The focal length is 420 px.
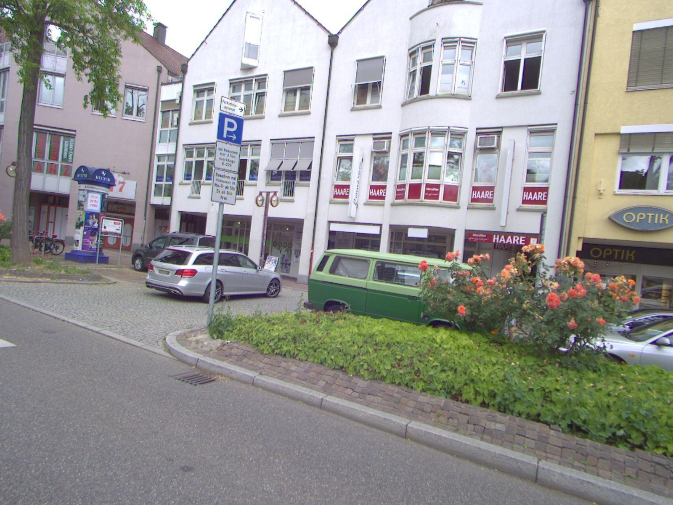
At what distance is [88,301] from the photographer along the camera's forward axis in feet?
30.1

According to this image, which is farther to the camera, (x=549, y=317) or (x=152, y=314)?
(x=152, y=314)

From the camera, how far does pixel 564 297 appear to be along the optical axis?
5.82 m

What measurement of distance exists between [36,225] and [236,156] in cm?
2980

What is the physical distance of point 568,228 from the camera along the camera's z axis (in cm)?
1511

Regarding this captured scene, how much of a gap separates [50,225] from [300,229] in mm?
18872

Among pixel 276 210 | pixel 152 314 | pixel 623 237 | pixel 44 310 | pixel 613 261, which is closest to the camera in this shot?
pixel 44 310

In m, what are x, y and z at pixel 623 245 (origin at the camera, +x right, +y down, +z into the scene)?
(10.67, -0.24, 16.10)

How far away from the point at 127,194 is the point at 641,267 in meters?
27.8

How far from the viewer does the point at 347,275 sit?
980cm

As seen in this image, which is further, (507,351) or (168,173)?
(168,173)

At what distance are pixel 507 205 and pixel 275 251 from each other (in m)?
13.3

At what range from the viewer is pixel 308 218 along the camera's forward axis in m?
20.1

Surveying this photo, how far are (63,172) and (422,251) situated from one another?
2322 centimetres

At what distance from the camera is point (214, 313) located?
9.95 m

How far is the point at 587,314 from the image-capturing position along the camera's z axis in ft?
16.3

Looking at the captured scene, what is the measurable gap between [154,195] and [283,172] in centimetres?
1122

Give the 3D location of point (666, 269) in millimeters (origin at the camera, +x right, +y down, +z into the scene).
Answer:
(12073, 609, 15879)

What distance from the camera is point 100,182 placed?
18032 mm

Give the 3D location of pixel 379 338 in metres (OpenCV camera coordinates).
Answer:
(0.57, 1.12, 5.65)

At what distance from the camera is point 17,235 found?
11900 millimetres

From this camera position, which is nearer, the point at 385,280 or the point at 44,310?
the point at 44,310

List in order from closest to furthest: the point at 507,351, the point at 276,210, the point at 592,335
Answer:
the point at 592,335
the point at 507,351
the point at 276,210
